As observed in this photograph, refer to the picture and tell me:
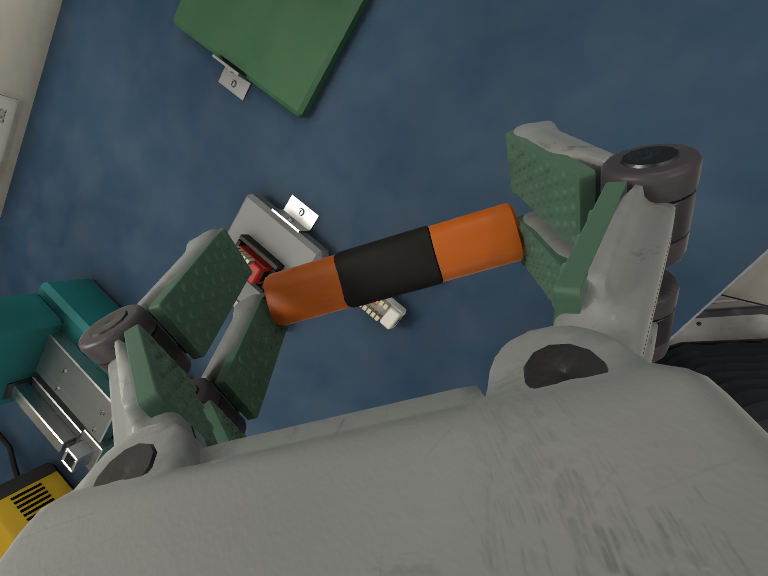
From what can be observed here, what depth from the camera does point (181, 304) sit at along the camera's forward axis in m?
0.10

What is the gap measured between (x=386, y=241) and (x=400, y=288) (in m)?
0.02

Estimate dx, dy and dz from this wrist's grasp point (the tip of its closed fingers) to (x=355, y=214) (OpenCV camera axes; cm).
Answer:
(-2.2, -4.9, 17.0)

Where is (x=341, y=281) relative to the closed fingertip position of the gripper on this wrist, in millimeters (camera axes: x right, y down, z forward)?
(-14, 10, 6)

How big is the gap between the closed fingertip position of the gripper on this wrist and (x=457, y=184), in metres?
0.17

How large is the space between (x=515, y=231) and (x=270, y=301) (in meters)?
0.10

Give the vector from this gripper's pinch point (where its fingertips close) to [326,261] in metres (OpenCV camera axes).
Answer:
(-0.021, 0.002, 0.009)

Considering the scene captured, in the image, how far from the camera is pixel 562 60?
23.7 cm

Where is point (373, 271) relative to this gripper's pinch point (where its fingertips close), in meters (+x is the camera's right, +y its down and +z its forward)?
(-0.002, 0.007, 0.004)

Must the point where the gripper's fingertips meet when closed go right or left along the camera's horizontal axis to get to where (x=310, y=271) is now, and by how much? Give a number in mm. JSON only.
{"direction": "left", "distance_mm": 27}

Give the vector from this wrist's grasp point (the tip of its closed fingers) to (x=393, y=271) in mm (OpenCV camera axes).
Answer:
(5, 7, 3)

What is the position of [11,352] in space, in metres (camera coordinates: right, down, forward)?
(-0.349, 0.060, 0.334)

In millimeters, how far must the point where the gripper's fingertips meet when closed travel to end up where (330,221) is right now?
189

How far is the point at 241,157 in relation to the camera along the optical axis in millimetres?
328

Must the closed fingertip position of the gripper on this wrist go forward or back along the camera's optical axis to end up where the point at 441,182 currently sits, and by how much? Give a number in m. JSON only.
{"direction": "forward", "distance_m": 0.144}

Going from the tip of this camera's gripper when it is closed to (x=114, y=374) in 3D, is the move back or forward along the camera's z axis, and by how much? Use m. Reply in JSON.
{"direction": "back", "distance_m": 0.050}

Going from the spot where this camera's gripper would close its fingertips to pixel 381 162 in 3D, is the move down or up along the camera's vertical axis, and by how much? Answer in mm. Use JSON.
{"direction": "up", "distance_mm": 88}

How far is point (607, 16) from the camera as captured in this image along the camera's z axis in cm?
22.6

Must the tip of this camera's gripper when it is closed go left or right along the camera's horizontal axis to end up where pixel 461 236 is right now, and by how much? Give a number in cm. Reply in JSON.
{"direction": "right", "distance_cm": 2.9}
